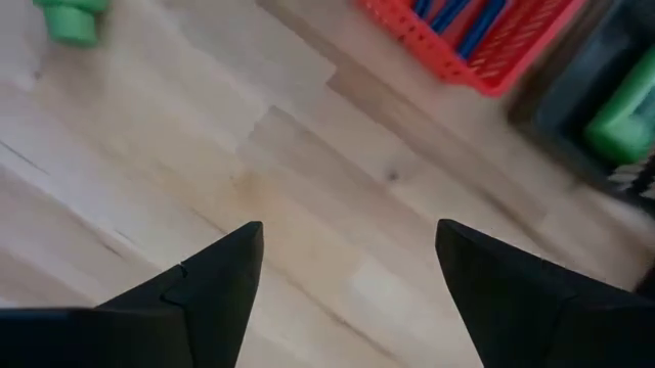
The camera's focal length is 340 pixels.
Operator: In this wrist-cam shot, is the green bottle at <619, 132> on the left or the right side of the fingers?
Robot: right
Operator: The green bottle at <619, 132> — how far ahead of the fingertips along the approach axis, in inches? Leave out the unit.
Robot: 4.5
